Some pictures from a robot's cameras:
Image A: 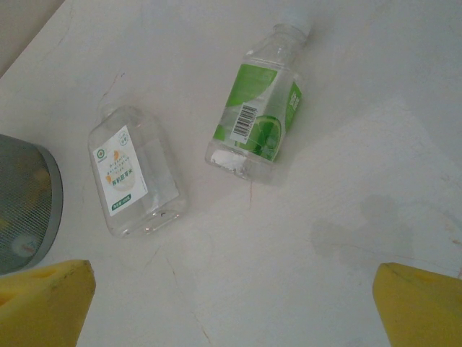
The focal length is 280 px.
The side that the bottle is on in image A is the left.
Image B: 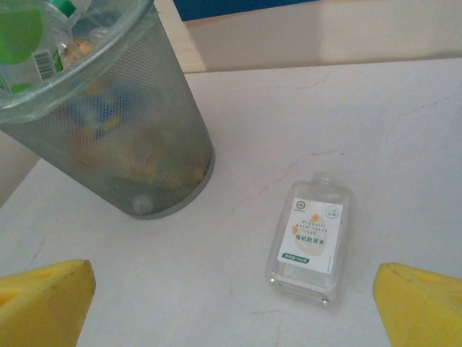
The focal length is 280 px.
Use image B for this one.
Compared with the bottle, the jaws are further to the left in the image.
